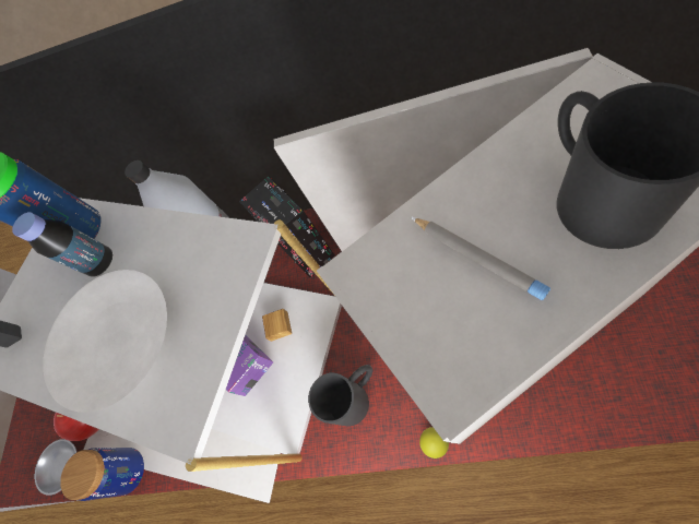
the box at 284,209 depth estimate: 66 cm
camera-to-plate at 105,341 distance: 50 cm
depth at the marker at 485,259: 36 cm
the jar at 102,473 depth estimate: 65 cm
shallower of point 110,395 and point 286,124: Point 110,395
